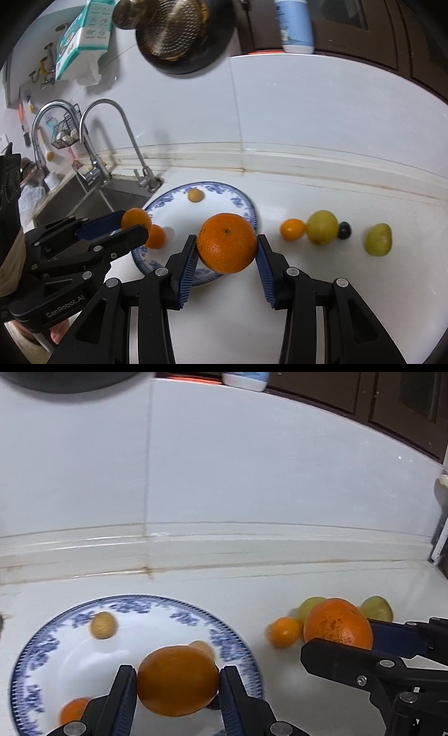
the blue-rimmed plate at pixel (45, 652) camera distance = 225 mm.
nearer item, the point at (182, 526) vs the point at (10, 465) = The point at (10, 465).
nearer of the small yellowish fruit at pixel (102, 626) and the point at (388, 531) = The small yellowish fruit at pixel (102, 626).
far object the point at (391, 437) vs the point at (3, 628) = The point at (391, 437).
